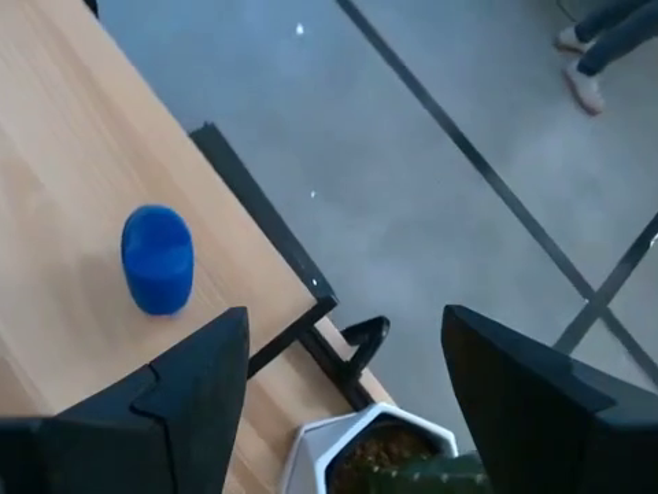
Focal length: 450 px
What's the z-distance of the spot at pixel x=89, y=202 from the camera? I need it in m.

0.33

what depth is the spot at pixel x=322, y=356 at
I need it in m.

0.50

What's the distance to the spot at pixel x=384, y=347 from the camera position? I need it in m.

1.46

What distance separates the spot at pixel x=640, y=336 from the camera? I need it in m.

1.92

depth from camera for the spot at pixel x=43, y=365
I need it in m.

0.29

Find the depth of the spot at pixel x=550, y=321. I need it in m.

1.76

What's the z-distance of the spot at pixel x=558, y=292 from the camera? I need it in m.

1.82

